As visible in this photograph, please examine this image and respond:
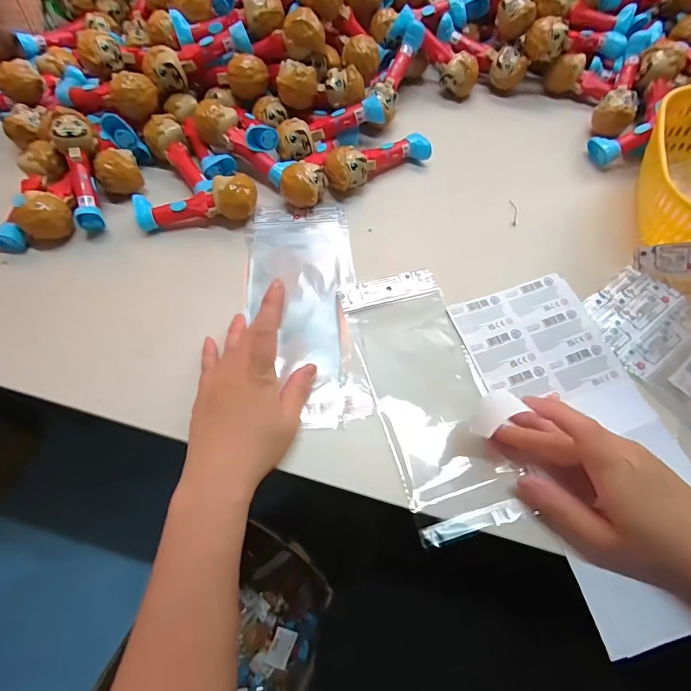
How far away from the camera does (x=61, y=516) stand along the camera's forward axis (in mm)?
1104

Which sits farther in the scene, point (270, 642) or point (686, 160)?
point (270, 642)

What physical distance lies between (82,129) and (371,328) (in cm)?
36.4

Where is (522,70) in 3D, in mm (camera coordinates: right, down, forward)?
(226, -351, 501)

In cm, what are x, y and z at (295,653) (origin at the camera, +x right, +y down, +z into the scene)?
(-9.1, 56.3, 71.7)

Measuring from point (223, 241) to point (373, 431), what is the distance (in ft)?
0.86

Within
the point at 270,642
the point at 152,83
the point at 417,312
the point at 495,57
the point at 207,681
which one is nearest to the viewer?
the point at 207,681

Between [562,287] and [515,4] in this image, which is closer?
[562,287]

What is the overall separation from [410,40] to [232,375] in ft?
1.54

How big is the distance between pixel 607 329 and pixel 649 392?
0.07 meters

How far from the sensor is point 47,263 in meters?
0.41

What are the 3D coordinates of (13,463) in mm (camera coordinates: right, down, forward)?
(-830, 294, 980)

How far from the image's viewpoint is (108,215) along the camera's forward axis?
0.43m

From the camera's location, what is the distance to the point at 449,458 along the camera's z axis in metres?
0.32

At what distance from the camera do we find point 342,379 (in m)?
0.35

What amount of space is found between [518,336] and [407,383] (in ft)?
0.38

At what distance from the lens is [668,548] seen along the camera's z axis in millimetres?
250

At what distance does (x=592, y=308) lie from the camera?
1.252ft

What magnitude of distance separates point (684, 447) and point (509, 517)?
168 millimetres

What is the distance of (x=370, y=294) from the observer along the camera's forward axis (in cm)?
38.5

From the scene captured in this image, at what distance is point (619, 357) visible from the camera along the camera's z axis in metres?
0.36

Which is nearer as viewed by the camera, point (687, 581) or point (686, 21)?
point (687, 581)

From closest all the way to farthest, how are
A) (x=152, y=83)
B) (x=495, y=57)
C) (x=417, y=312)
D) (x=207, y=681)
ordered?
(x=207, y=681)
(x=417, y=312)
(x=152, y=83)
(x=495, y=57)
